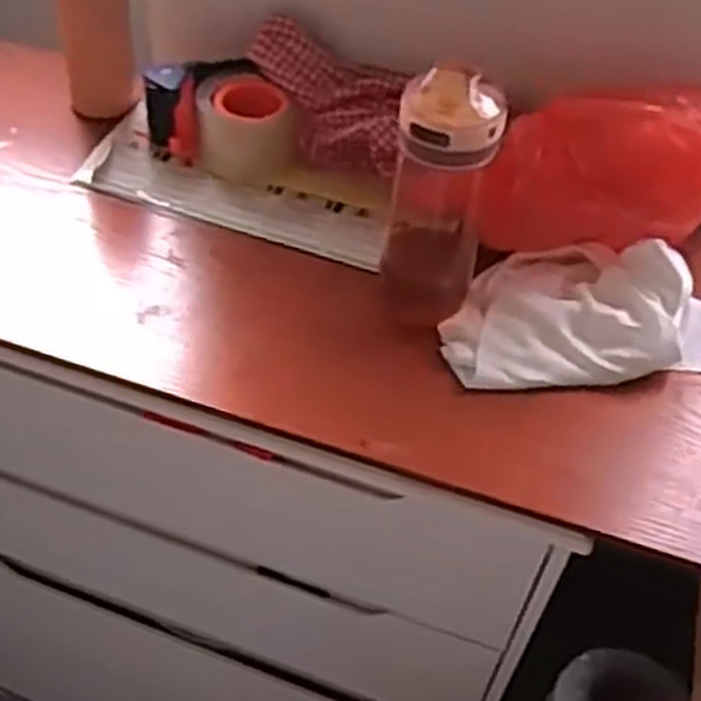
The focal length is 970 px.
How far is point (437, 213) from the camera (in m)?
0.701
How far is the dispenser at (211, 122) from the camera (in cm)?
91.9
